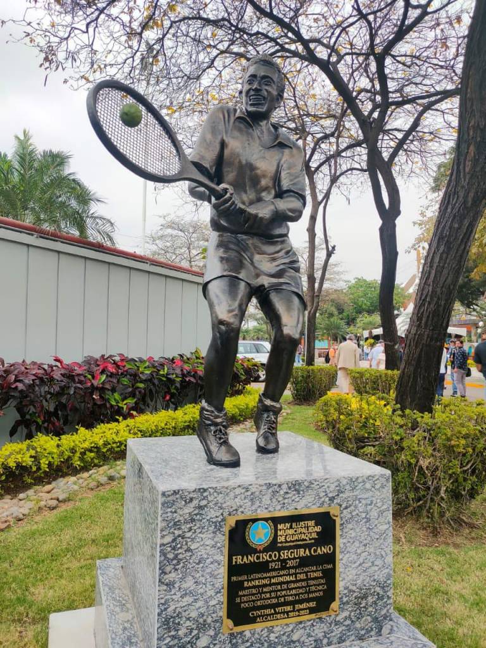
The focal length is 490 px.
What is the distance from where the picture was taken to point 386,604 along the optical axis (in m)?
2.02

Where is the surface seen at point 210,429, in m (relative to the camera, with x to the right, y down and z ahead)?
(-0.16, 0.51, 2.32)

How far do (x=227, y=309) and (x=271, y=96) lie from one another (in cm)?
123

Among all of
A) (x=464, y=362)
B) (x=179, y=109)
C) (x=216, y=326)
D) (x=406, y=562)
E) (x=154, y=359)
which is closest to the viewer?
(x=216, y=326)

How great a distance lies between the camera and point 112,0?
21.2ft

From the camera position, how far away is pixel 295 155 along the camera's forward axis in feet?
8.82

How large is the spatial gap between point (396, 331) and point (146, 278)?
4611mm

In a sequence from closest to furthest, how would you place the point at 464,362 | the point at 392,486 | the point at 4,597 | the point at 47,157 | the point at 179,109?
1. the point at 4,597
2. the point at 392,486
3. the point at 179,109
4. the point at 464,362
5. the point at 47,157

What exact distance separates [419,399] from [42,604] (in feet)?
10.9

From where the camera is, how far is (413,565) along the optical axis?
11.2 ft

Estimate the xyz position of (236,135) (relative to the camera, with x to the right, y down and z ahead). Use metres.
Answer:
(-0.04, -1.01, 2.62)

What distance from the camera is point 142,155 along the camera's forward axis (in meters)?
2.19

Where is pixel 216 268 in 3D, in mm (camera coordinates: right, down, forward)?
(-132, -279, 2449)

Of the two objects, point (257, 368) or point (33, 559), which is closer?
point (33, 559)

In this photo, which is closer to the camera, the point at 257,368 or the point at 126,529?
the point at 126,529

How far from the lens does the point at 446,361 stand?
11.8m

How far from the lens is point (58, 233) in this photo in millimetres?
6023

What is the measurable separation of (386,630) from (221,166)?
2.32m

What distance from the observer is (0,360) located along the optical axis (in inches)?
199

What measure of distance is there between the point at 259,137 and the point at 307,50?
20.6ft

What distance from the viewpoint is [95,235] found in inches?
558

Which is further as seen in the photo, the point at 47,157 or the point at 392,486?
the point at 47,157

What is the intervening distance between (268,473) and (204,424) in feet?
1.57
